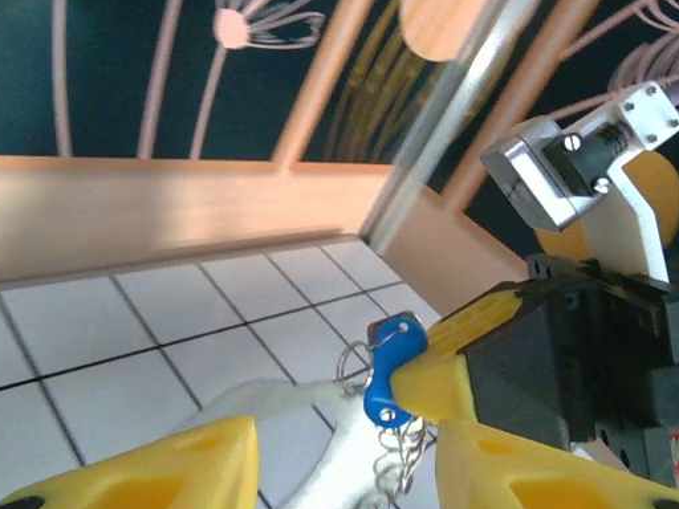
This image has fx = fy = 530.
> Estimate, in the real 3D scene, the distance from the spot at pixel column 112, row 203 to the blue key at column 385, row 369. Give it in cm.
That's roughly 37.4 cm.
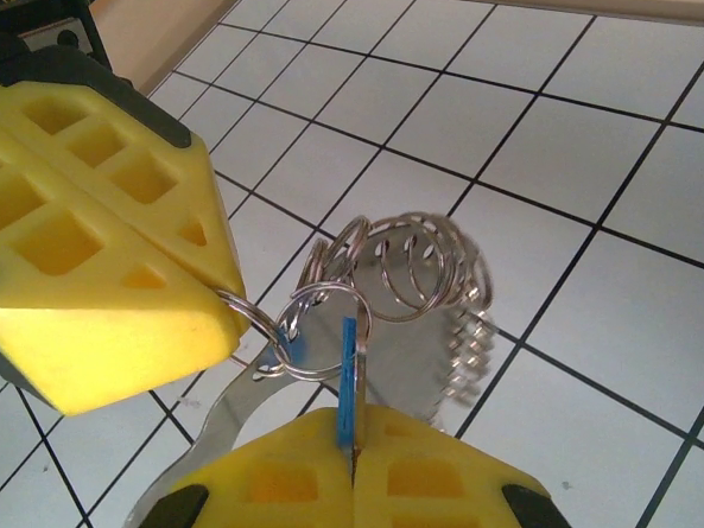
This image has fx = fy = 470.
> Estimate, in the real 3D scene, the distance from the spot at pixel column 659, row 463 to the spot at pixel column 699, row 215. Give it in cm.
That's roughly 16.1 cm.
